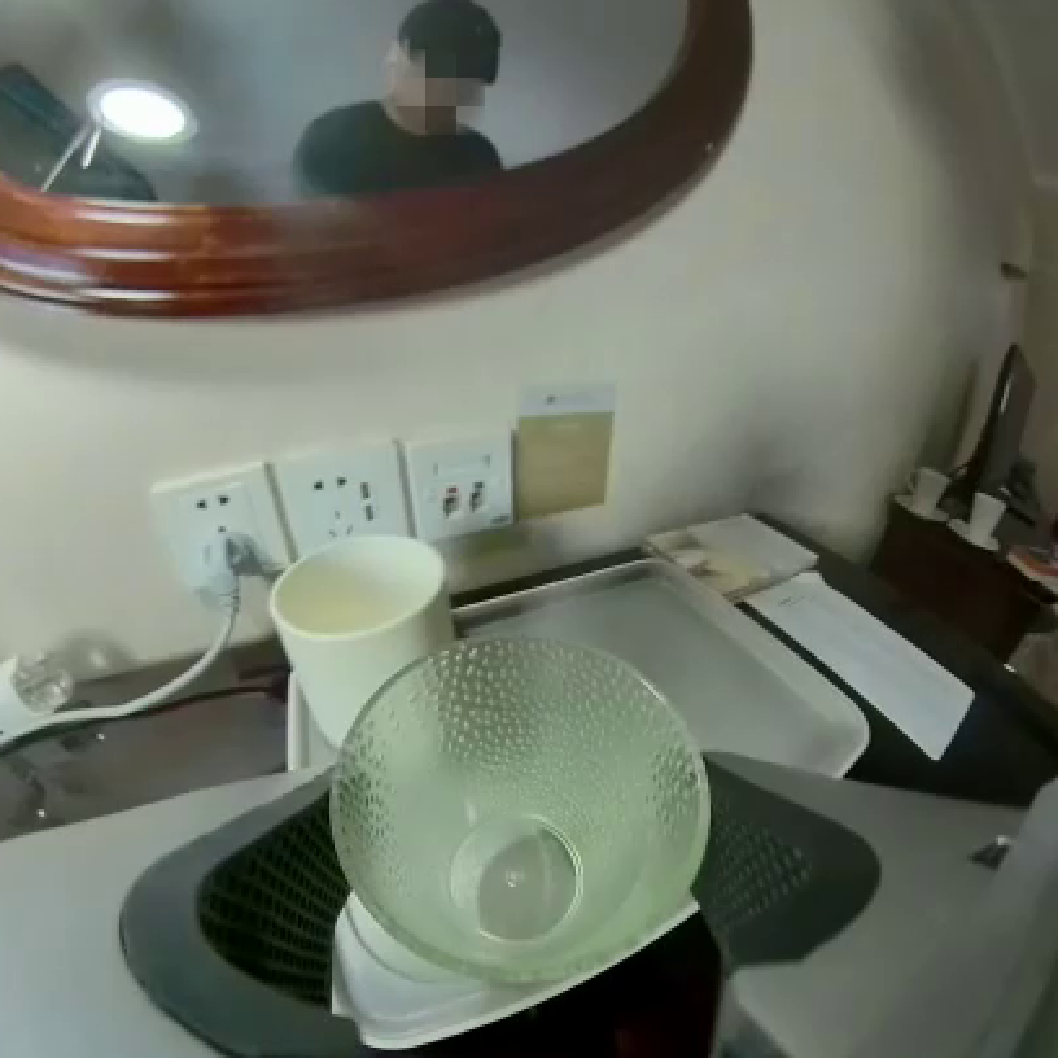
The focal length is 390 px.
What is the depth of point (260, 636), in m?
0.302
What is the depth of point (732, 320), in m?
0.347
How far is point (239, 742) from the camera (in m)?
0.213
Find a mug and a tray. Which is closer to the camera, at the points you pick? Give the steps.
Mug: pixel (361, 615), depth ≈ 20.0 cm
Tray: pixel (729, 652), depth ≈ 26.8 cm
Compare the depths: 20.0 < 26.8
Closer to the camera: mug
